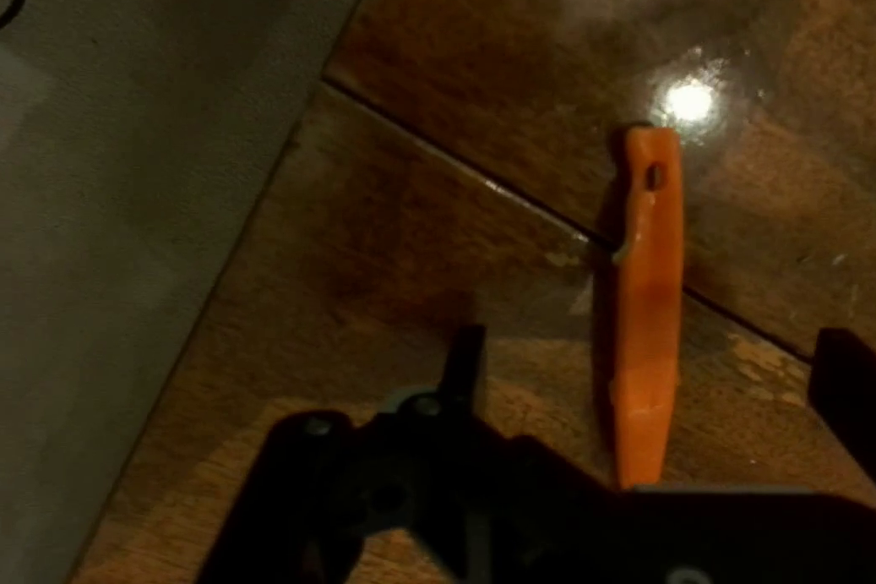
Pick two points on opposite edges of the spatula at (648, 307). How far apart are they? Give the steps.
True size ~ 1.7 cm
Edge pixels: (616, 306), (681, 308)
Size in the image = sqrt((681 - 616)**2 + (308 - 306)**2) = 65 px
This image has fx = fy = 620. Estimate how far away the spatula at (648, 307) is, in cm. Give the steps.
Depth = focal length * true size / size in the image = 620 * 1.7 / 65 = 16.2 cm
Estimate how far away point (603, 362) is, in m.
0.177
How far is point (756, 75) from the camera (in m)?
0.158
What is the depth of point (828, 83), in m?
0.163
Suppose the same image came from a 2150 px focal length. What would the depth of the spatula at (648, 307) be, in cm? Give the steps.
Depth = focal length * true size / size in the image = 2150 * 1.7 / 65 = 56.2 cm
